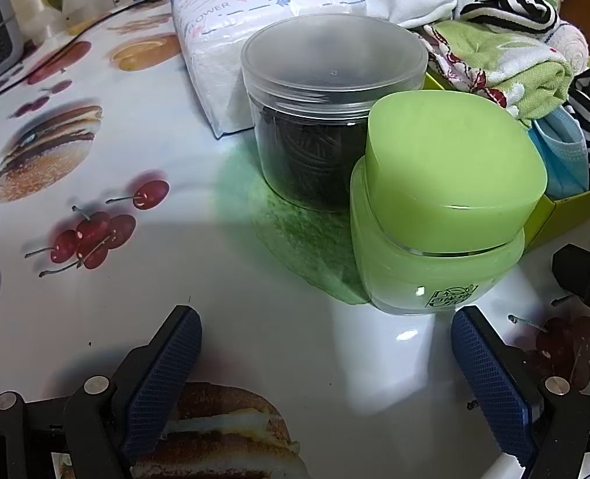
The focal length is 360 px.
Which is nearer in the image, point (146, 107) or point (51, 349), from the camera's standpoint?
point (51, 349)

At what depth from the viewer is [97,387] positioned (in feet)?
0.236

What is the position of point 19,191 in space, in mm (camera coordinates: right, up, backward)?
(-173, 26, -174)

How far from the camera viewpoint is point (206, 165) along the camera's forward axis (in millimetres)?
168

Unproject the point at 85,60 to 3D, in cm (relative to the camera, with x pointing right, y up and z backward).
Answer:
(-20.8, 16.7, -27.2)

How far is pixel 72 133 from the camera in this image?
0.198m

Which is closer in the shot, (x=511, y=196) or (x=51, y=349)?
(x=511, y=196)

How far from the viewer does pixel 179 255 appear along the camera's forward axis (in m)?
0.141

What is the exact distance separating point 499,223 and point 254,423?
0.092 meters

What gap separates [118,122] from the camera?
198 mm

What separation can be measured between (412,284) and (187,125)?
0.501 ft

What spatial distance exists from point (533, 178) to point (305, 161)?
0.076 metres

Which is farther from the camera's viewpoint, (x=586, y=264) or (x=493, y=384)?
(x=586, y=264)

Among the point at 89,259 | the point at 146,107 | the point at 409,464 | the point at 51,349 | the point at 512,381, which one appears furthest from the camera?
the point at 146,107

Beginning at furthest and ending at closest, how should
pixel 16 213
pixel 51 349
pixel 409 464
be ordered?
pixel 16 213
pixel 51 349
pixel 409 464

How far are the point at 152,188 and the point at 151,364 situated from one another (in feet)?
0.336

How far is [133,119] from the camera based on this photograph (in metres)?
0.198

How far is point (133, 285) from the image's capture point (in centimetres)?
13.4

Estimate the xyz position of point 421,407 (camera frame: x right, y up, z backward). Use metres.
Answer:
(0.039, -0.055, -0.101)

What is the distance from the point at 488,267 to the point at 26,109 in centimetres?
34.6

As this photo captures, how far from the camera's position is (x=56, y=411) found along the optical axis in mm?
66

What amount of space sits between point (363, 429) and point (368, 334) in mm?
33

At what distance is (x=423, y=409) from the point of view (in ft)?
0.331
